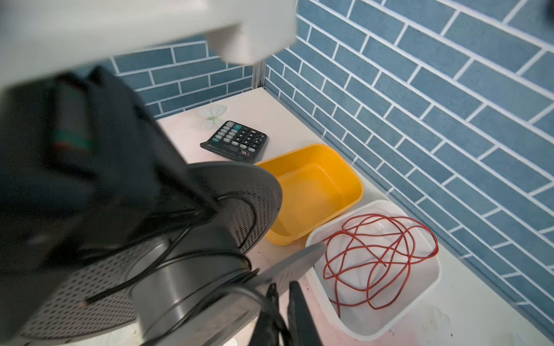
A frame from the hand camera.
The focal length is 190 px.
Prompt: Give the distance from the end effector fingertips to the calculator. In inches, please.
Response: 16.6

Prompt: Give the distance from the end effector fingertips to the yellow tub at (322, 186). In inches, please.
Response: 15.8

Prompt: Give the distance from the end effector fingertips to the white tray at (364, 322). In inches, please.
Response: 12.7

